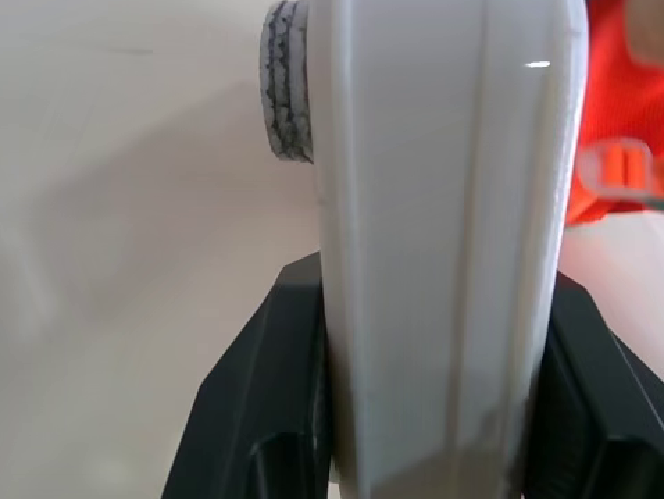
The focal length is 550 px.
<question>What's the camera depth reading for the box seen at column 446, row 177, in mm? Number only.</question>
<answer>61</answer>
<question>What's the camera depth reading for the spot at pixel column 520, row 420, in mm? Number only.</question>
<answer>65</answer>
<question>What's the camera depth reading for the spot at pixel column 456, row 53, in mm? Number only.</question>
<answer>59</answer>
